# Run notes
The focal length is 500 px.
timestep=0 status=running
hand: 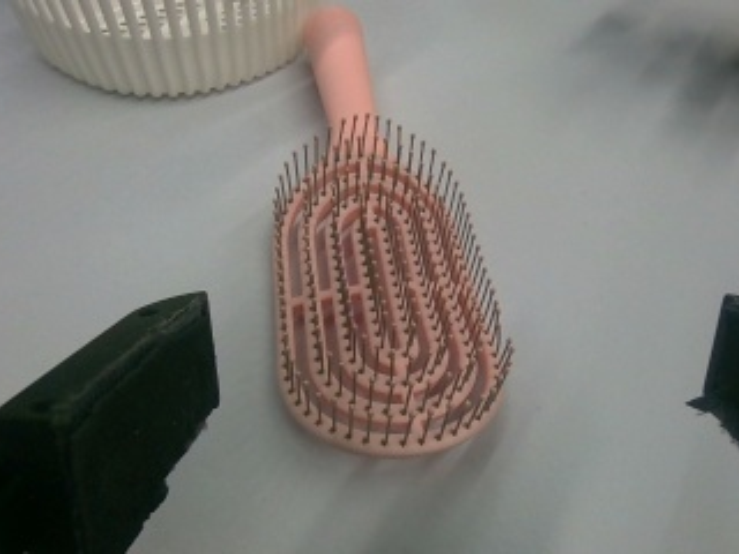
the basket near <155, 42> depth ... 218 millimetres
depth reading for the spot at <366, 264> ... 178 millimetres
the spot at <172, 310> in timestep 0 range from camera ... 87 millimetres
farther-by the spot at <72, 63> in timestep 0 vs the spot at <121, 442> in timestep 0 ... 166 millimetres
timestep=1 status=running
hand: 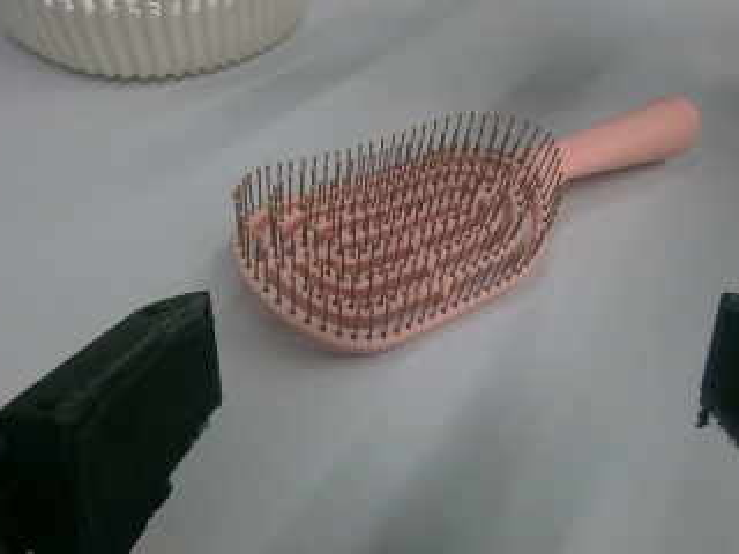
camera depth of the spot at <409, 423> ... 149 millimetres
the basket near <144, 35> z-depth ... 218 millimetres
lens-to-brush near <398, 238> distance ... 179 millimetres
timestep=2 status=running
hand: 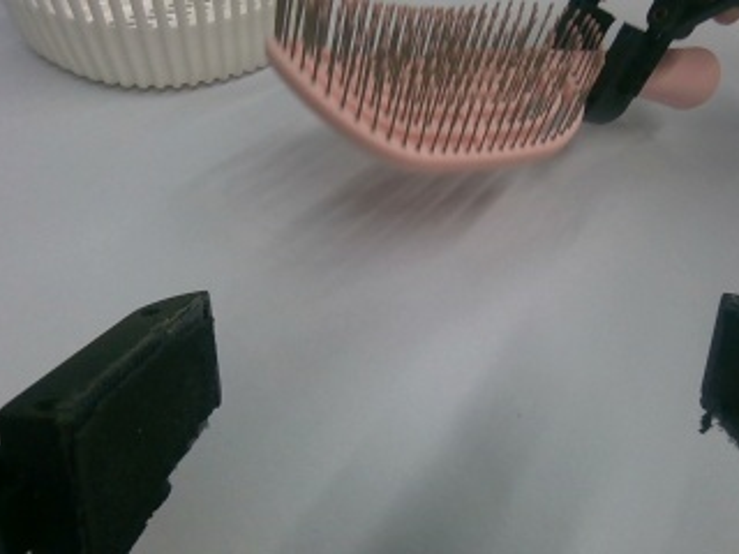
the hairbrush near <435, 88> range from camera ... 157 millimetres
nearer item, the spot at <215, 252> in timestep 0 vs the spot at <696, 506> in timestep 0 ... the spot at <696, 506> in timestep 0
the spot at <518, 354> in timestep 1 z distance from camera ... 168 millimetres
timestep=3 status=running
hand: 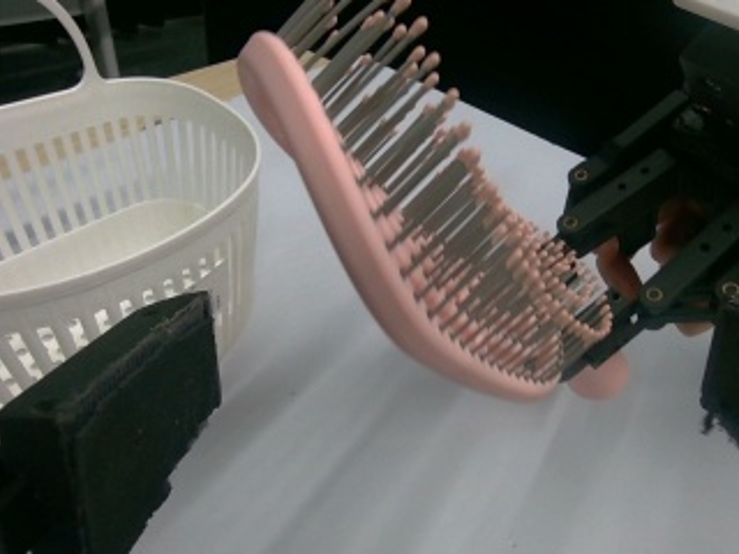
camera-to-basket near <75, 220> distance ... 271 millimetres
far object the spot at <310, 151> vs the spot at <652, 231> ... the spot at <652, 231>
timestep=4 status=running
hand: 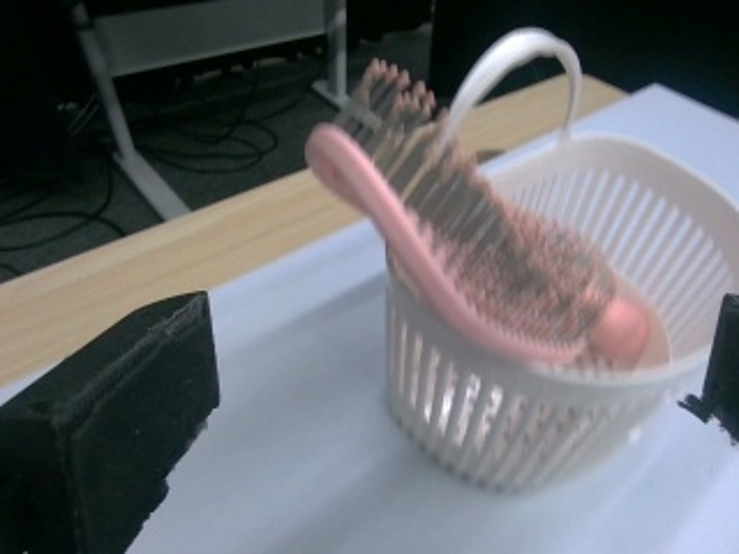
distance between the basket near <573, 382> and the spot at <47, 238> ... 1473 millimetres
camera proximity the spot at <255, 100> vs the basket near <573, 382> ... the basket near <573, 382>
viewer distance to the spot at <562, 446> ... 176 millimetres
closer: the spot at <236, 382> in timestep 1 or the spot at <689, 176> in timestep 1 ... the spot at <236, 382> in timestep 1
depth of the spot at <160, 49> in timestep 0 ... 221 millimetres
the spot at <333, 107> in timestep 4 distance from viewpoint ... 1808 millimetres
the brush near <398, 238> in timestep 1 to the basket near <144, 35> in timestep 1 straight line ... 141 millimetres
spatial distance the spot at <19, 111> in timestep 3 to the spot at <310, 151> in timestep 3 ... 214 millimetres
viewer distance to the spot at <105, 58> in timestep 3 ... 1618 millimetres
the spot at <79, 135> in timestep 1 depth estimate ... 212 millimetres
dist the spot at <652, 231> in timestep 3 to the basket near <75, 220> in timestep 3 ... 279 millimetres
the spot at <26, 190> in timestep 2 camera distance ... 197 millimetres
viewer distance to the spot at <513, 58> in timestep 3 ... 1053 millimetres
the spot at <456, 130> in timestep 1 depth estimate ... 231 millimetres
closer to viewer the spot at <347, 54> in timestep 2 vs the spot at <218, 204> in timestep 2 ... the spot at <347, 54> in timestep 2
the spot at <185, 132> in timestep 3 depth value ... 274 millimetres
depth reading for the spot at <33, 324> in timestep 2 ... 163 millimetres
